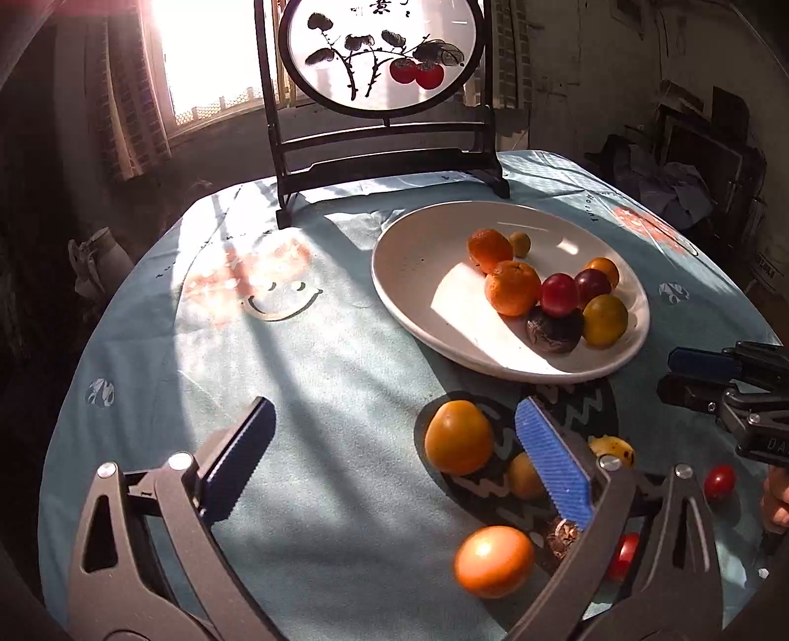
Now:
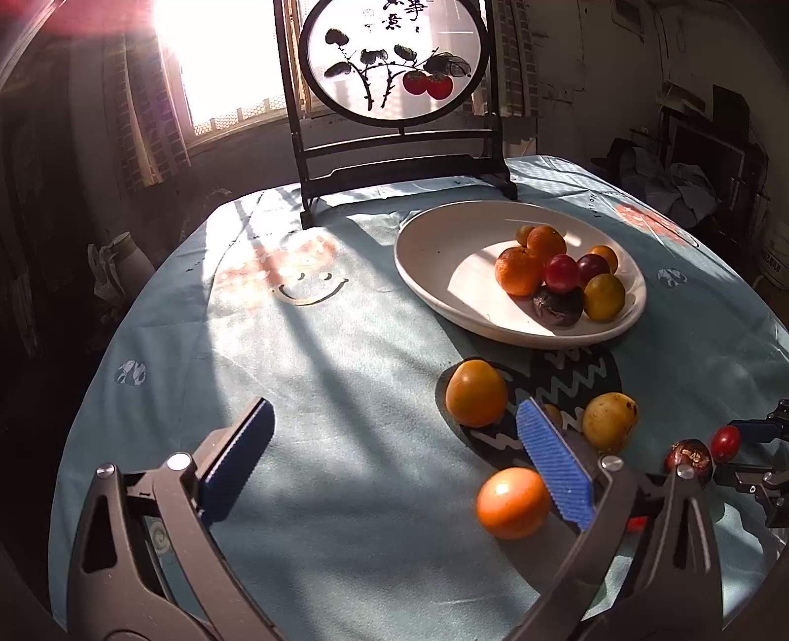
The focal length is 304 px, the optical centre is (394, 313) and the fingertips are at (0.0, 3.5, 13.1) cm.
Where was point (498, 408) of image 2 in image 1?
[482, 457]
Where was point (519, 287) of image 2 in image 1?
[511, 307]
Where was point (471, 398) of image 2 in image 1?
[452, 447]
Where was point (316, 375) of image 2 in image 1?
[284, 408]
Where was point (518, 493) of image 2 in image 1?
[500, 558]
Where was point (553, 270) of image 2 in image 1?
[550, 292]
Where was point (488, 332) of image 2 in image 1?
[474, 364]
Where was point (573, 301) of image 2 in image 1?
[571, 326]
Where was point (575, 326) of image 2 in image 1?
[572, 353]
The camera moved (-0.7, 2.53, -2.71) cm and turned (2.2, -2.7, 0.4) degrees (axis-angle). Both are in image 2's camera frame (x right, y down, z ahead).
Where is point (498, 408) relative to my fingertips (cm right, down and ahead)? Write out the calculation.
Same point in image 1: (482, 457)
Lens distortion: too large to triangulate
Depth by eye ~ 16.4 cm
Right of the camera ~ 6.1 cm
Down from the camera ~ 5.6 cm
Offset = (right, down, depth) - fingertips = (6.1, 5.6, 16.4) - (0.0, 3.5, 13.1) = (6.1, 2.1, 3.3) cm
Between the fingers? no
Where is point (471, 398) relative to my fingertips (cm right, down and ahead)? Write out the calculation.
Same point in image 1: (452, 447)
Lens distortion: too large to triangulate
Depth by eye ~ 16.4 cm
Right of the camera ~ 4.4 cm
Down from the camera ~ 4.8 cm
Offset = (right, down, depth) - fingertips = (4.4, 4.8, 16.4) - (0.0, 3.5, 13.1) = (4.4, 1.3, 3.3) cm
Between the fingers? no
